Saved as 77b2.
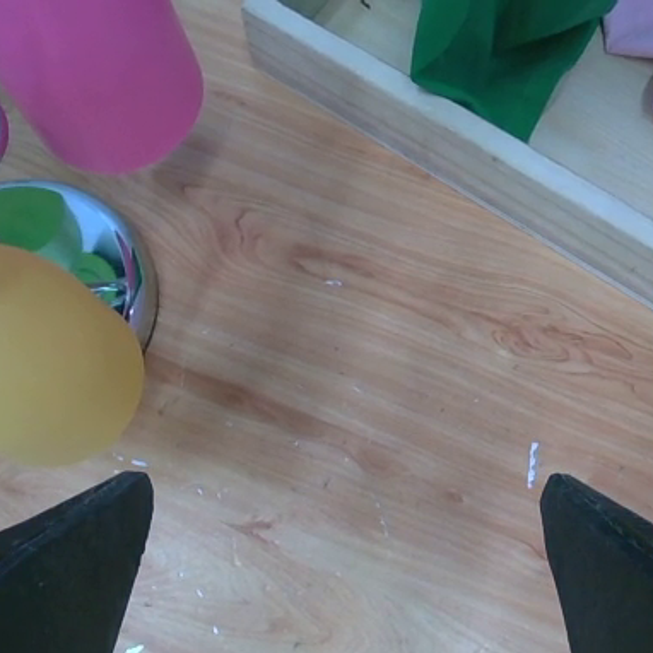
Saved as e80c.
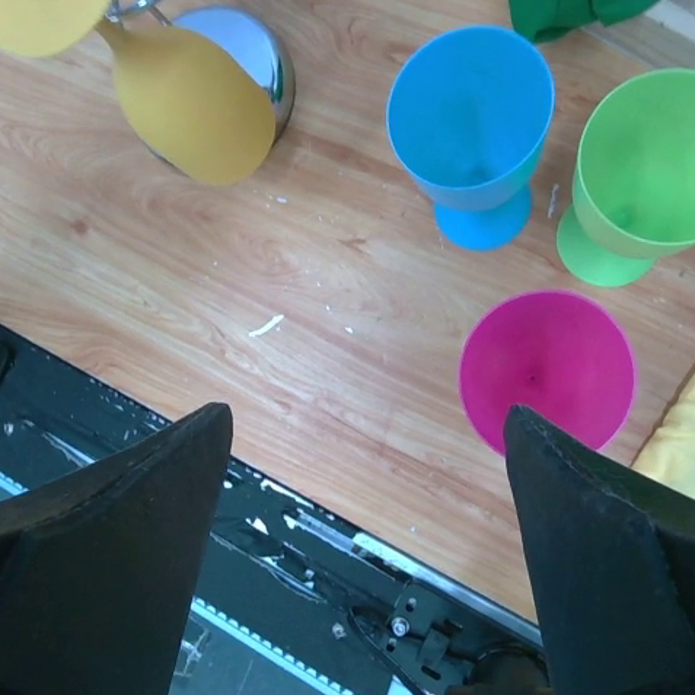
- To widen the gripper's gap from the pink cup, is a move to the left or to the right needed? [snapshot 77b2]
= right
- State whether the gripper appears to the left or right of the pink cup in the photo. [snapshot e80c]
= left
